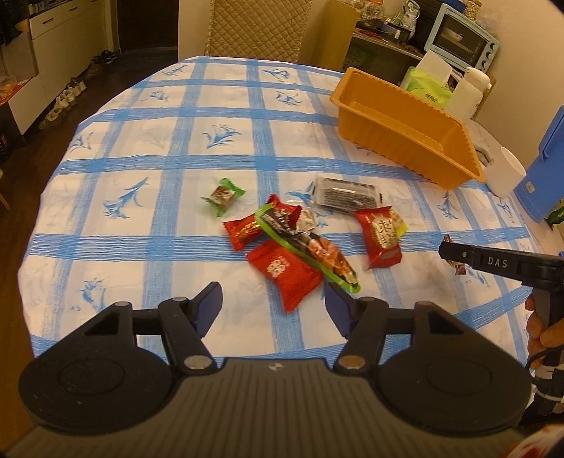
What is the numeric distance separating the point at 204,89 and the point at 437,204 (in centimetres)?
43.8

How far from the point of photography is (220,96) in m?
0.41

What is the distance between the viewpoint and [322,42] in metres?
1.08

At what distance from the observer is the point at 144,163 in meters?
0.30

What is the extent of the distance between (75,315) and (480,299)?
0.47 m

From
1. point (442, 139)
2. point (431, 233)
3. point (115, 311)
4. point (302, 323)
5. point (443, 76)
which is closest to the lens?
point (115, 311)

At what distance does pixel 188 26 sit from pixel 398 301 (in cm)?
144.7

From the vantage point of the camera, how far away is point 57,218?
0.23m

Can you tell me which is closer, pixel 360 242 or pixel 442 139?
pixel 360 242

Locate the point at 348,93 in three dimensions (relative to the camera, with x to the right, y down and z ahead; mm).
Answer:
(137, -241, 436)

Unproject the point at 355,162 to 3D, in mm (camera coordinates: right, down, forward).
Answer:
(116, -88, 361)

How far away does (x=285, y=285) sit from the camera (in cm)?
21.7

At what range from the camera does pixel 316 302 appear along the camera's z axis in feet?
0.76

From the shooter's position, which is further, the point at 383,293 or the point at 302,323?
the point at 383,293

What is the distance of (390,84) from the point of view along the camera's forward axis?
0.44 m

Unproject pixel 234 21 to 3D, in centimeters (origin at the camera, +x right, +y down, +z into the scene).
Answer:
(-17.3, -86.4, 87.3)

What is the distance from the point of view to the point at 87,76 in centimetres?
173.0

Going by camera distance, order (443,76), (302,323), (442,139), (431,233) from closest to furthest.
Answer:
(302,323) < (431,233) < (442,139) < (443,76)

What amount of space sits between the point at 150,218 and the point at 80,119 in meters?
1.95

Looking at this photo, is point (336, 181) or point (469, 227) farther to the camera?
point (469, 227)

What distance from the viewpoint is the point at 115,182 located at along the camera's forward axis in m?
0.27

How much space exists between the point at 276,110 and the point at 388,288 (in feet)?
1.04

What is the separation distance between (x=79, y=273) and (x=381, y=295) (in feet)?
1.00
